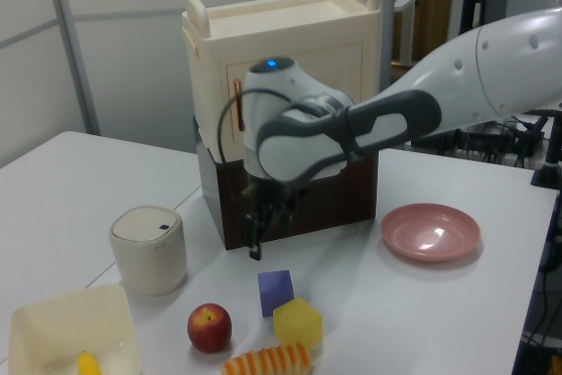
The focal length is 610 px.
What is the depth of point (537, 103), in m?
0.678
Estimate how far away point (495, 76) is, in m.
0.671
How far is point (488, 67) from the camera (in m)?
0.673
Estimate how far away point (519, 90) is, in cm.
66.6
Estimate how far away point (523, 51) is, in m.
0.650
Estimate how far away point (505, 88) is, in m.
0.672
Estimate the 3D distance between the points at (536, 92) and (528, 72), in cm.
2.6
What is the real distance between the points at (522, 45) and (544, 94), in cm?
5.8
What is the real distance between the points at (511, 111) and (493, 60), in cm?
6.6
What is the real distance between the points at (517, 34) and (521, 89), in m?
0.058
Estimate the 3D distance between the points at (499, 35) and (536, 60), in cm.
5.1
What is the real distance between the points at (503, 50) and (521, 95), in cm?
5.2
